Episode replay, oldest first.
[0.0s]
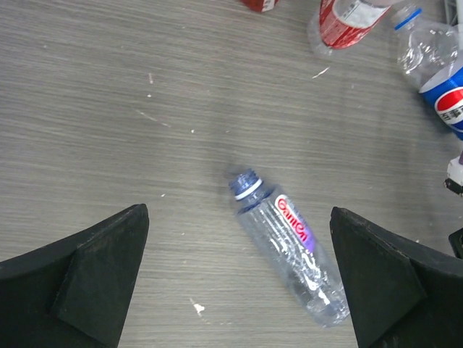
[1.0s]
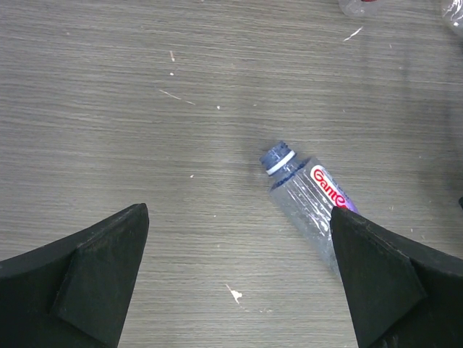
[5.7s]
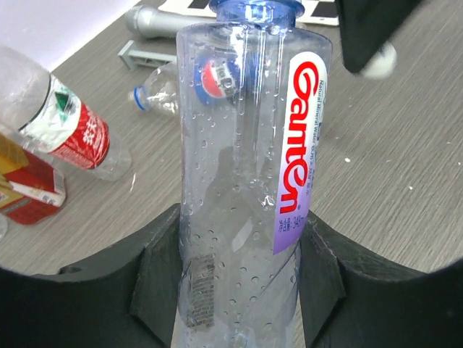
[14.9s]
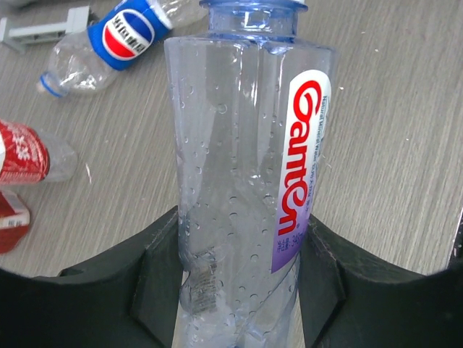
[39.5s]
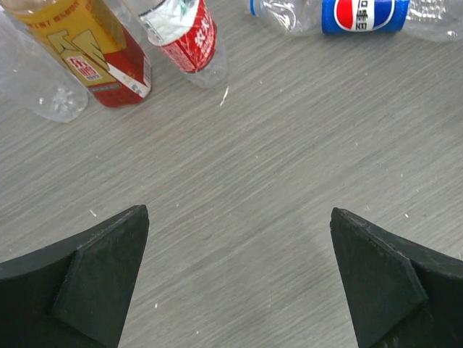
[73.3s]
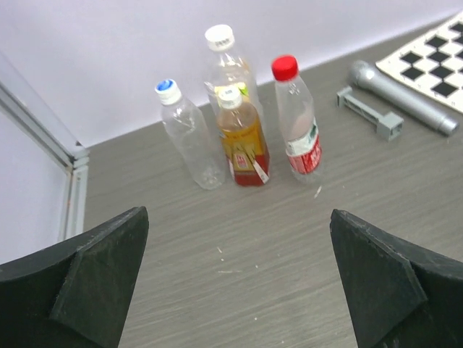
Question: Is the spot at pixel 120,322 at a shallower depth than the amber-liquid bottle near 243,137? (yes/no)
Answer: yes

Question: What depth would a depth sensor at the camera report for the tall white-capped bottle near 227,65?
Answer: About 465 millimeters from the camera.

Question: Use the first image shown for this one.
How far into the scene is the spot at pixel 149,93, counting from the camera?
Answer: The camera is 321 millimeters from the spot at pixel 149,93.

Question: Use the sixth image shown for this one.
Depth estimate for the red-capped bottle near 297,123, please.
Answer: 418 millimeters or so.

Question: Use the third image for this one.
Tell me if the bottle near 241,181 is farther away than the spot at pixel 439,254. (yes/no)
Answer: no

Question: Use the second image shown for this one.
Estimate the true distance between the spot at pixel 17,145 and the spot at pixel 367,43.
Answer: I get 362 millimeters.

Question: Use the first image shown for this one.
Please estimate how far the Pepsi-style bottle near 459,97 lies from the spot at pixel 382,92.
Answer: It's about 78 millimeters.

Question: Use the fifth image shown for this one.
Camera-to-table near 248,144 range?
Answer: I'd say 318 millimeters.

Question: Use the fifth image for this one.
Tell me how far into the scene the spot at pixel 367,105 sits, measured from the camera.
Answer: About 303 millimeters from the camera.

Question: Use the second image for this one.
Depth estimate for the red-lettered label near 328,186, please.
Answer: It's roughly 266 millimeters from the lens.

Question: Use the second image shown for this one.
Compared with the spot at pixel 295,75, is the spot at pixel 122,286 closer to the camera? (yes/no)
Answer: yes

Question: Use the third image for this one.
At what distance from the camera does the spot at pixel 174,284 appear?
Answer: Its depth is about 120 millimeters.

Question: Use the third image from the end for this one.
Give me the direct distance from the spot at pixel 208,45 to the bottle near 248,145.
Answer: Roughly 28 millimeters in a straight line.

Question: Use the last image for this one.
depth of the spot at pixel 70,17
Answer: About 565 millimeters from the camera.

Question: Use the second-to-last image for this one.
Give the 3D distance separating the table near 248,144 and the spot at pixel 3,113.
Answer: Looks like 324 millimeters.

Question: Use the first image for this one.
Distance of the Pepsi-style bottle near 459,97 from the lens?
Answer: Around 325 millimeters.

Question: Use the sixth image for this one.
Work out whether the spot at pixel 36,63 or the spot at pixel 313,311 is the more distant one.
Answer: The more distant is the spot at pixel 36,63.

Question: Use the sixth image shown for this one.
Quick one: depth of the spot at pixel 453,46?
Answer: The camera is 641 millimeters from the spot at pixel 453,46.

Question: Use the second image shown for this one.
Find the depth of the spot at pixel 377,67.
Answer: Close to 319 millimeters.

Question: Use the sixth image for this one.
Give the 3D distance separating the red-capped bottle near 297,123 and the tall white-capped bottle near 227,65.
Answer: That's roughly 142 millimeters.

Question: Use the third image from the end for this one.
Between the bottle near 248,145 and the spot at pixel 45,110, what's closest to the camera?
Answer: It looks like the bottle near 248,145 is nearer.

